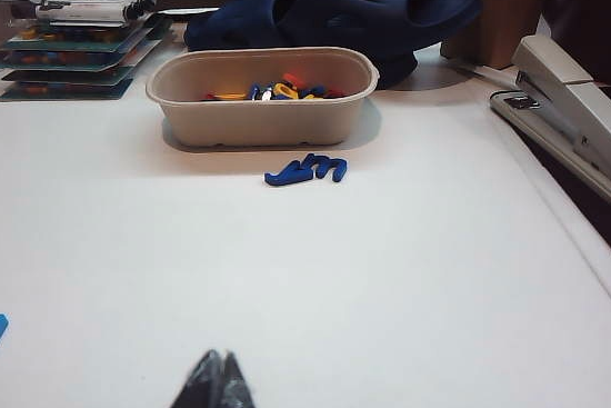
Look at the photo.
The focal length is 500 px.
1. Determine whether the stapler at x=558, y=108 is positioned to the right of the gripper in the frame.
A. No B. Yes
B.
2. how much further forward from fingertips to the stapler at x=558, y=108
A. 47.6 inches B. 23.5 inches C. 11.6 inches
C.
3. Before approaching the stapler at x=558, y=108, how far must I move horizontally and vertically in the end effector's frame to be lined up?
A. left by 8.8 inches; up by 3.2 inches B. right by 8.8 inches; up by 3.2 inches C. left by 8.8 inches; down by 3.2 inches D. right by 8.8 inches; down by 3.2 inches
D.
